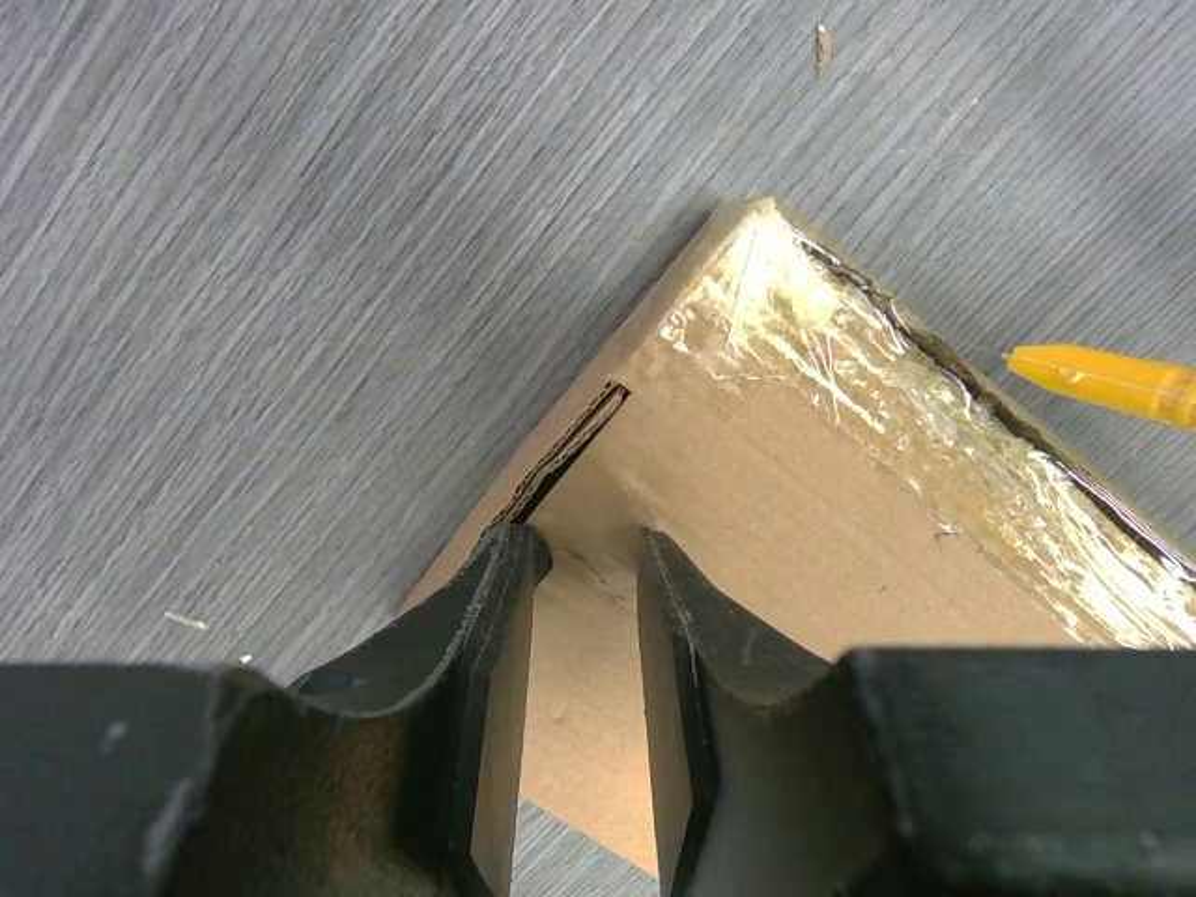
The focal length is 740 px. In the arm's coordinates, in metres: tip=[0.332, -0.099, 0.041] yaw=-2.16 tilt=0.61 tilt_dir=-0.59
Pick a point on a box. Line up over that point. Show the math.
Box: at (770, 415)
Where the gripper would land: (583, 540)
Offset right in the picture ~ 0.036 m
Offset up in the picture ~ 0.028 m
Picture right, in the arm's axes = (cos(yaw), sin(yaw)) = (cos(-2.16), sin(-2.16)) = (-0.556, -0.831)
Picture up, in the arm's axes = (-sin(yaw), cos(yaw)) = (0.831, -0.556)
Move = offset right * picture right + offset up * picture up = 0.036 * (-0.556, -0.831) + 0.028 * (0.831, -0.556) = (0.003, -0.045) m
New position = tip + move = (0.332, -0.099) + (0.003, -0.045) = (0.335, -0.144) m
Length of the move = sqrt(0.003**2 + (-0.045)**2) = 0.045 m
Already lined up (within 0.02 m)? 0.045 >= 0.02, so no
